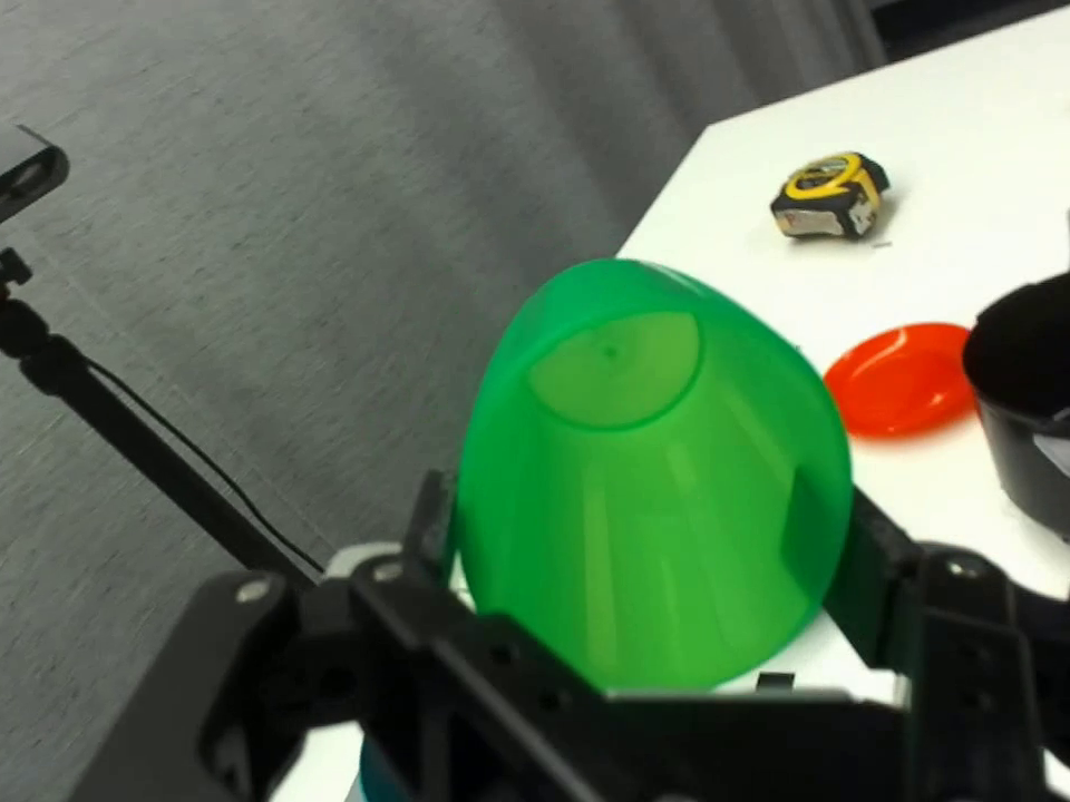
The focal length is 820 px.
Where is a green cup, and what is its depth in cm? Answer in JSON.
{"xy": [657, 486], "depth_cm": 18.7}
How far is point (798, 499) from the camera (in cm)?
16.0
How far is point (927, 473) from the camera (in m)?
0.435
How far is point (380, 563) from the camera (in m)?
0.122
